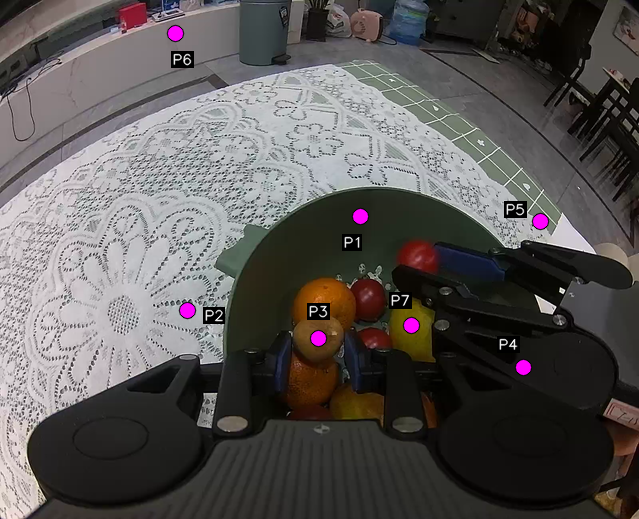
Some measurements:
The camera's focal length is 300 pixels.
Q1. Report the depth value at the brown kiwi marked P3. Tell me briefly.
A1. 15 centimeters from the camera.

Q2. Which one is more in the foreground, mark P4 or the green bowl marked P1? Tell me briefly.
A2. Mark P4 is nearer.

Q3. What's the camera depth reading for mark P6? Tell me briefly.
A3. It's about 96 centimeters away.

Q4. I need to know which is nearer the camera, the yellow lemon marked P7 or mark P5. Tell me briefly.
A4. The yellow lemon marked P7 sits closer.

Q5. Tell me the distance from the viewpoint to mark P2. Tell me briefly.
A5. Looks like 21 centimeters.

